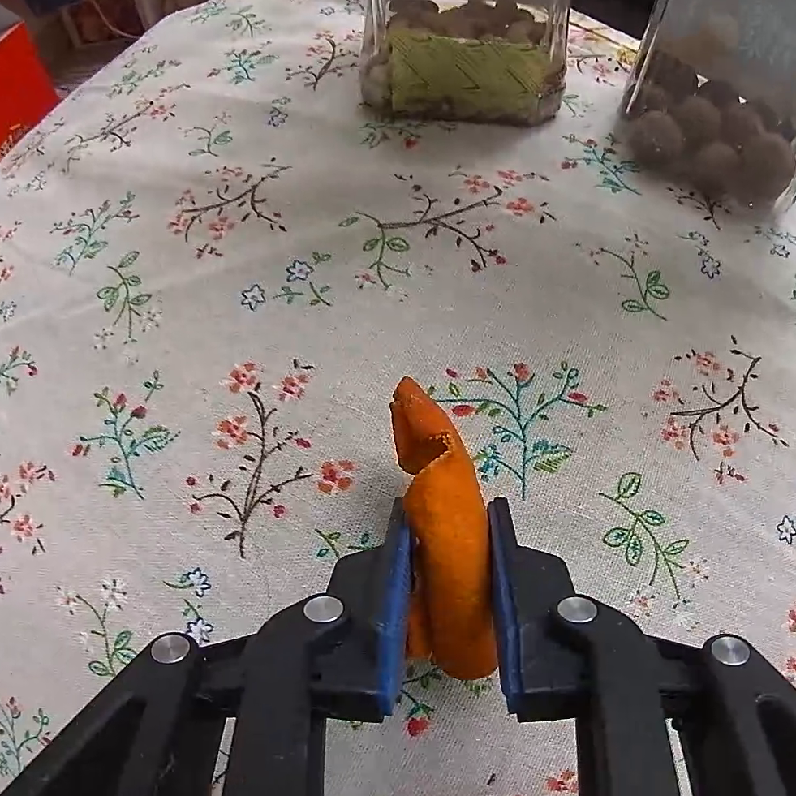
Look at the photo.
From this vantage point, how far off is the flowered tablecloth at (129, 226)? Give it in metres.
0.170 metres.

The curled orange peel — how wide is it in reality? Give it in metres.
0.016 metres.

I'd like the distance from the camera to the curled orange peel. Give it in metres.
0.103 metres.

What is the distance between the curled orange peel at (445, 511) and the flowered tablecloth, measured point to point? Give it in metres.
0.178 metres.

